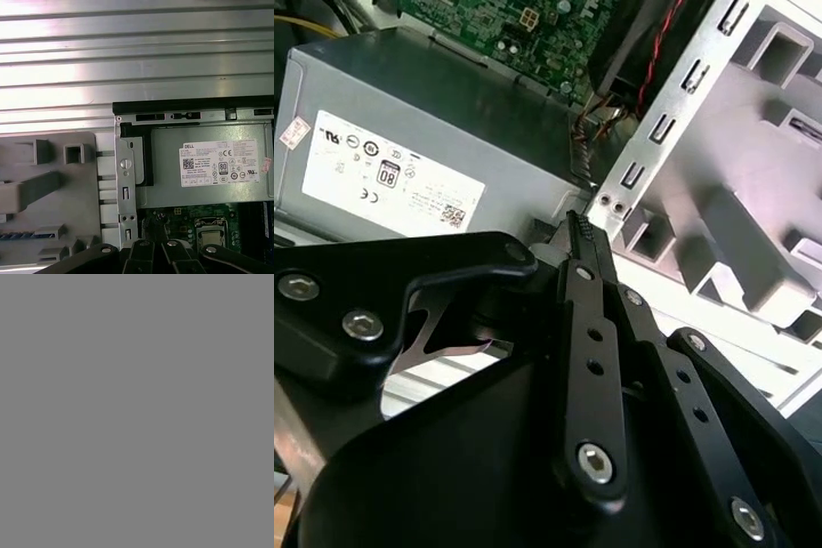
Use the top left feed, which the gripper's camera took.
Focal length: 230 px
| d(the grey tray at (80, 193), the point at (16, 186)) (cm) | 15 |
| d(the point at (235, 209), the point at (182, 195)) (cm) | 19 |
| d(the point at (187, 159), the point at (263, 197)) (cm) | 8 |
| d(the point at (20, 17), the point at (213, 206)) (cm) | 45 |
